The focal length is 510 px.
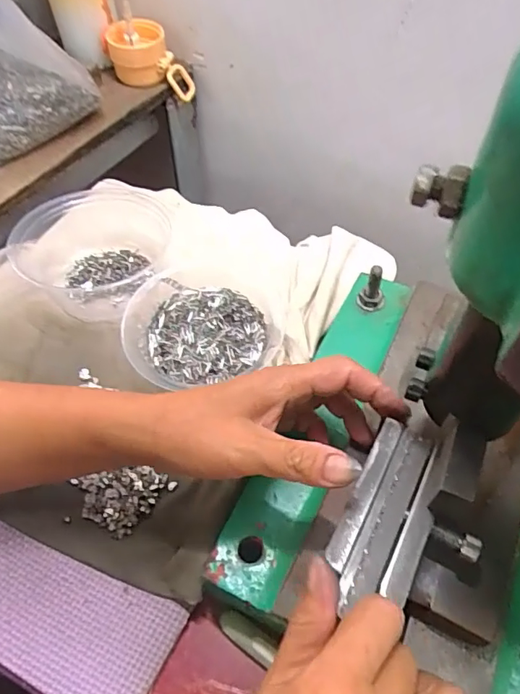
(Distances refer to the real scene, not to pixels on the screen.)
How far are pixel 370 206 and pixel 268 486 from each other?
1.936ft

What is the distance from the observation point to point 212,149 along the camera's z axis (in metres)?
0.783

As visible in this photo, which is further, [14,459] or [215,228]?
[215,228]

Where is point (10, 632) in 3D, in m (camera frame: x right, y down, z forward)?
(-0.152, 0.174, 0.315)

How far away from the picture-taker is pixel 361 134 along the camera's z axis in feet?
2.226

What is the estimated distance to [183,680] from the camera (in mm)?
307

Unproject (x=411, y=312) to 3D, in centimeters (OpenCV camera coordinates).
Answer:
(11.3, -2.5, 37.9)

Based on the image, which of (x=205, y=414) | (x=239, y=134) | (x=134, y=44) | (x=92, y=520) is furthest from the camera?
(x=239, y=134)

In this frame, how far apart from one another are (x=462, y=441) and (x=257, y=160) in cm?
64.7

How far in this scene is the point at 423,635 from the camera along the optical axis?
0.258 meters

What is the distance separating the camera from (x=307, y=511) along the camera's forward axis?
11.85 inches

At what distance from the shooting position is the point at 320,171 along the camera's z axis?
76.9 centimetres

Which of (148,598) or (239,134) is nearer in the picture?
(148,598)

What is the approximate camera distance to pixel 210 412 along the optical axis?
0.836ft

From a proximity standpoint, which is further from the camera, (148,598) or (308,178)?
(308,178)

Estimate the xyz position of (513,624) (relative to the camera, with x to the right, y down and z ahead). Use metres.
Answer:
(0.131, 0.143, 0.265)

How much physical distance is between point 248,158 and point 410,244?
29.2 centimetres

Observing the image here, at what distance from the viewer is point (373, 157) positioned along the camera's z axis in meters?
0.715

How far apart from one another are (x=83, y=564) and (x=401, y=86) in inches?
22.54

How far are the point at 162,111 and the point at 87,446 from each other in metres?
0.551

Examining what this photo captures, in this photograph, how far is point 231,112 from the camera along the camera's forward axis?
719 mm

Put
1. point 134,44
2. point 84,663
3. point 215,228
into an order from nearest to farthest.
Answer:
point 84,663 < point 215,228 < point 134,44

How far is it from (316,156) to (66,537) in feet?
1.998
